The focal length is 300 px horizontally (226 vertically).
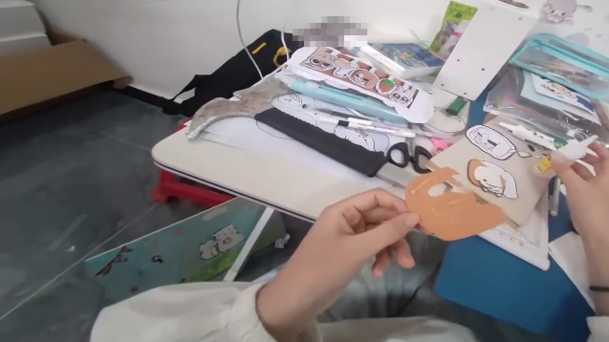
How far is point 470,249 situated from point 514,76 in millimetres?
450

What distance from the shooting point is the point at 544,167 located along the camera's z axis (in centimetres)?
34.0

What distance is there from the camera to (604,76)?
40.7 centimetres

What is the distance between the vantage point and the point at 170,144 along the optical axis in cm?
36.7

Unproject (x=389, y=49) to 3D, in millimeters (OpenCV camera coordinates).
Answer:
(127, -259, 444)

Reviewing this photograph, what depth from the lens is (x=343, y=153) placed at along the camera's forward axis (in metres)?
0.362

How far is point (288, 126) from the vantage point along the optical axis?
38.4 cm

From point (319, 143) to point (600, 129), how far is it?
475mm

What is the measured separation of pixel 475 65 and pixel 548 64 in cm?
17.8

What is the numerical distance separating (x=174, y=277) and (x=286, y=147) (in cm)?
80.2

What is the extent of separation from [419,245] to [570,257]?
21.9 centimetres

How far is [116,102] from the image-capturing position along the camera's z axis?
1.503m

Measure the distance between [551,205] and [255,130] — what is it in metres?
0.387

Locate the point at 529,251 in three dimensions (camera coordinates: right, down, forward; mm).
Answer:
(229, 117, 305)

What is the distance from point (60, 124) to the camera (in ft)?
4.912

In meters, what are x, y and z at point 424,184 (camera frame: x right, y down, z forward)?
(0.089, 0.017, 0.233)

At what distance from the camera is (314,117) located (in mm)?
405

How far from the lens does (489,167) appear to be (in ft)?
1.155
